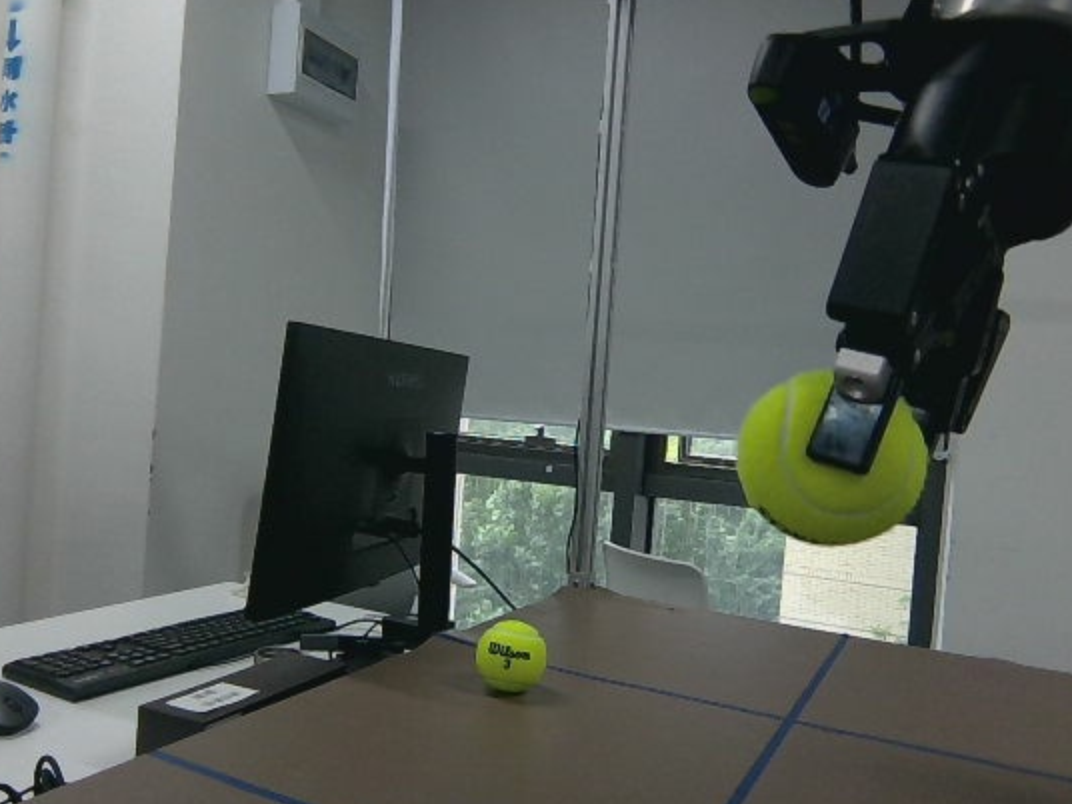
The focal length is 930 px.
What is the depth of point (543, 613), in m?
1.22
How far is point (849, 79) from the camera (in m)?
0.40
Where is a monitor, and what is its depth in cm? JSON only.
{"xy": [361, 467], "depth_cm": 112.6}
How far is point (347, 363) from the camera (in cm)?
106.5
